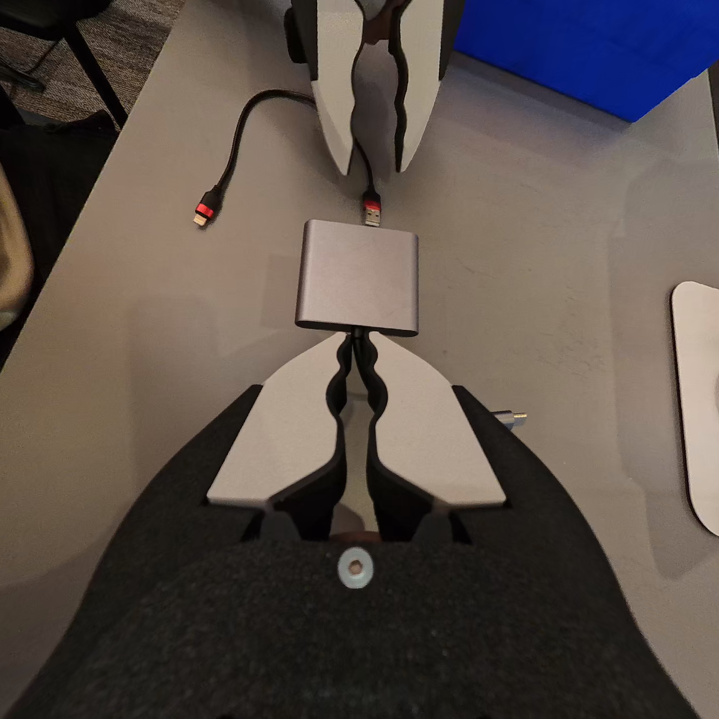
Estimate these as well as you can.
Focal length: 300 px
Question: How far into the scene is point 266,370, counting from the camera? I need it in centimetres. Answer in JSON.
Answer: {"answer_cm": 20.1}

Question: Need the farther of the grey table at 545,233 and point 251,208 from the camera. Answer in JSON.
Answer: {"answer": "grey table at 545,233"}

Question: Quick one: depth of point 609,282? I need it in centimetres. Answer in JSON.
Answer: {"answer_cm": 27.8}

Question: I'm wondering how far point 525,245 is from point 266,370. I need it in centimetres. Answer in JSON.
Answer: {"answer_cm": 24.6}

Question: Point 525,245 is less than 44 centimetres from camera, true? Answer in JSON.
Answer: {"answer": true}

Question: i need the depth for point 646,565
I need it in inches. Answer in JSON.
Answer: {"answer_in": 8.8}

